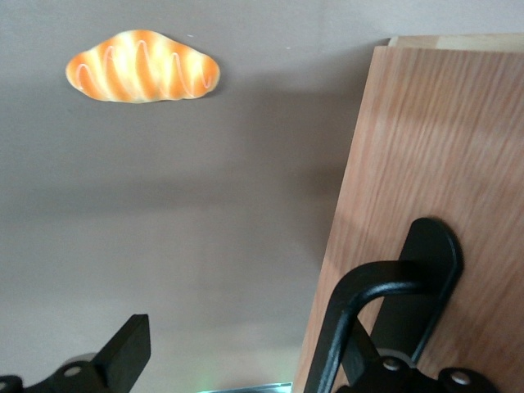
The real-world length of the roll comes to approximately 134mm.
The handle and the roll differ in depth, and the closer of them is the handle.
